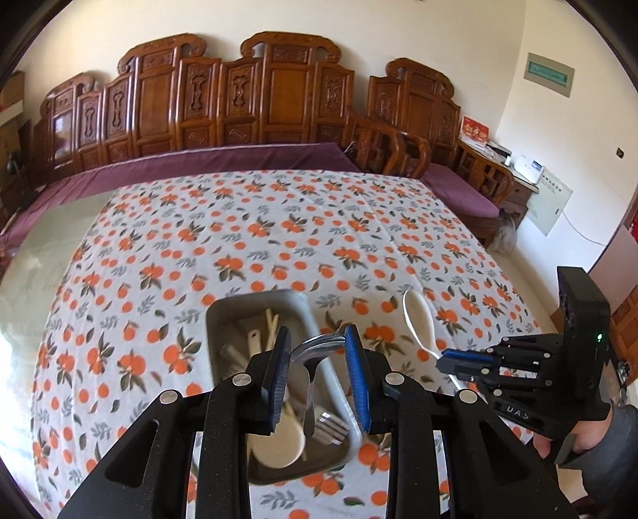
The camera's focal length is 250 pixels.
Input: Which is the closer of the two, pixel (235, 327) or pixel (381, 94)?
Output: Looks like pixel (235, 327).
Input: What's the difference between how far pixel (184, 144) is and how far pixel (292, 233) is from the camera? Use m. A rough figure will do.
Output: My estimate is 0.55 m.
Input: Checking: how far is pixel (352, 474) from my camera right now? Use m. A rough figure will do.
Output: It's roughly 0.20 m from the lens.
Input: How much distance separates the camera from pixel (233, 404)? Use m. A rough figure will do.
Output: About 0.07 m from the camera.
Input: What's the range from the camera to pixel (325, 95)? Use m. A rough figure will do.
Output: Maybe 1.05 m.
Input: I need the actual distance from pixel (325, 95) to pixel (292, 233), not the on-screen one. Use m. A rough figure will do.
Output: That's roughly 1.04 m.
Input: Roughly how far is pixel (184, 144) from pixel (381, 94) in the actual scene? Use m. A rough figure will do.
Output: 1.11 m or so.
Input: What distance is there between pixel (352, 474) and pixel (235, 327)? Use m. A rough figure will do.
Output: Roughly 0.23 m in a straight line.
